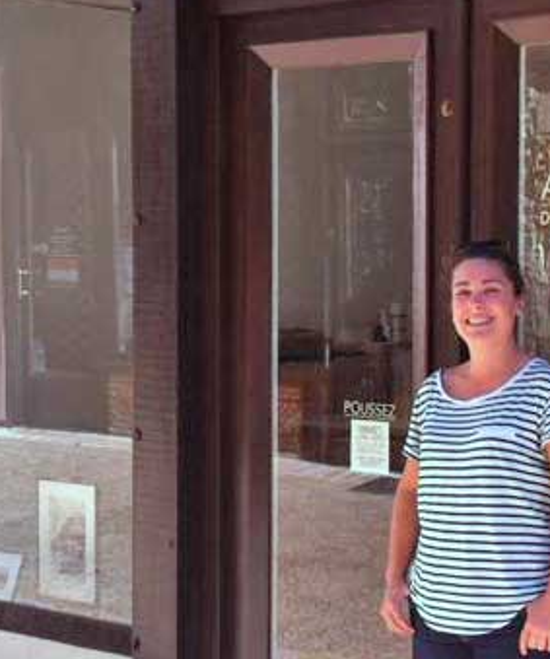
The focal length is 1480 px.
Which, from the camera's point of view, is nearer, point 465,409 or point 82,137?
point 465,409

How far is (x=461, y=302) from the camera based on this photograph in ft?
11.8

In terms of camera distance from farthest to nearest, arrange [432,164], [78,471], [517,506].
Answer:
[78,471]
[432,164]
[517,506]

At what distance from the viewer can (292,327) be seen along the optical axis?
15.5 feet

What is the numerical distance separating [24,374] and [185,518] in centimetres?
142

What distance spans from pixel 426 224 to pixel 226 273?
775 mm

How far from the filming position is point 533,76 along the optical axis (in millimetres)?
4158

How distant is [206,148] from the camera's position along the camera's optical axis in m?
4.77

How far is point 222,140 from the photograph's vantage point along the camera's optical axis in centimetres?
476

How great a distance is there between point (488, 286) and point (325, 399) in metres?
1.20

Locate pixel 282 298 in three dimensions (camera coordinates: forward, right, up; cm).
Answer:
(474, 2, 10)

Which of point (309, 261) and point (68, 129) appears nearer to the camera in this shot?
point (309, 261)

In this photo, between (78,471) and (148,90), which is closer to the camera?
(148,90)

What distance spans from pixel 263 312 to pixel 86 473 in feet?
4.11

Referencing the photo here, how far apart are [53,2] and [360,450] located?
2299 mm

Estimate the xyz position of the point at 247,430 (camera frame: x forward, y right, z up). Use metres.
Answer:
(4.76, -0.09, -0.32)

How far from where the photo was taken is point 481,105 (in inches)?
166

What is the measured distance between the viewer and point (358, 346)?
181 inches

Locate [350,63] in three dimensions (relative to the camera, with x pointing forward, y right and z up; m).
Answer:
(4.50, 0.23, 0.81)

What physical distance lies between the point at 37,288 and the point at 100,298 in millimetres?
384

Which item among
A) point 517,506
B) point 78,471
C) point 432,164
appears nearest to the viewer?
point 517,506

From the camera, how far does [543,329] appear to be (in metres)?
4.19

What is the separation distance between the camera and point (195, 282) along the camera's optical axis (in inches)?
188
